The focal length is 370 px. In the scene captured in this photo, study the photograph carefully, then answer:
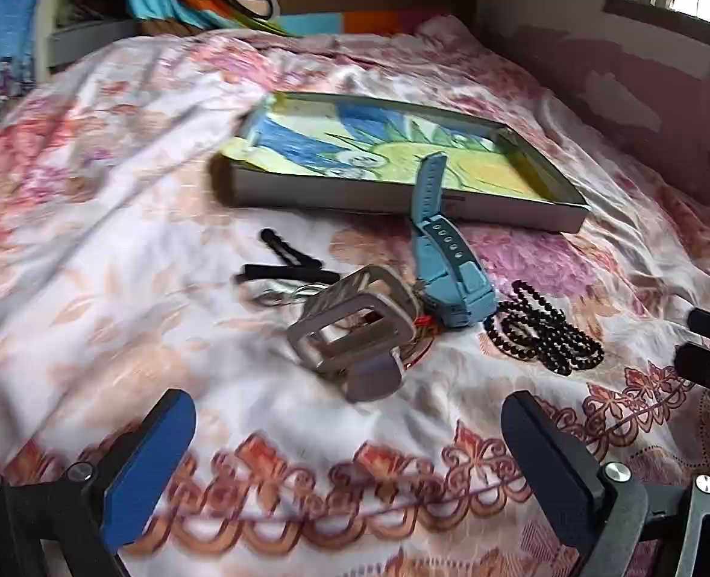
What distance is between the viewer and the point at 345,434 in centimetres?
14.7

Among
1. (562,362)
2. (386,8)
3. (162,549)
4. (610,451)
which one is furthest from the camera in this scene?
(386,8)

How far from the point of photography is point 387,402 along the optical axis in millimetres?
177

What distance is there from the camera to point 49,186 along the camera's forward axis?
241 millimetres

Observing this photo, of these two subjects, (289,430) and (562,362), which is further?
(562,362)

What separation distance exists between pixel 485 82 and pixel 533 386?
1.274 meters

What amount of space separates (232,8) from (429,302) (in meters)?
1.518

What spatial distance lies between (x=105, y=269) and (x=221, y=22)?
1400mm

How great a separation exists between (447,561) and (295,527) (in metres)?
0.068

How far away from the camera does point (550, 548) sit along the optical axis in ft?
0.416

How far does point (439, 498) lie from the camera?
13.4cm

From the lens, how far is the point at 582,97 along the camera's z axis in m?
1.042

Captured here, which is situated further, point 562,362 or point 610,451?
point 562,362

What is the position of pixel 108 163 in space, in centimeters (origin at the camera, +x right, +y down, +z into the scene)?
(-22.1, -11.3, 26.6)

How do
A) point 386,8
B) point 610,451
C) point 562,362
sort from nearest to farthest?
point 610,451
point 562,362
point 386,8

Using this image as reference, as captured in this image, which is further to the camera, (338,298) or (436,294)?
(436,294)

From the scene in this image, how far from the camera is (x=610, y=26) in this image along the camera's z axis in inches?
32.06

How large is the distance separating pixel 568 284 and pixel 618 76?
115.9cm

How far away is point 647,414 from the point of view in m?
0.168

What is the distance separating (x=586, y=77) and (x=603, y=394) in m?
1.365

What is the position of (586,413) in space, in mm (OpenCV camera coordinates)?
(130, 70, 171)

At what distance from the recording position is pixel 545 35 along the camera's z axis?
114.9cm

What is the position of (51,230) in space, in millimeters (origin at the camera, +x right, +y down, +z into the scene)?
(-213, -41, 194)
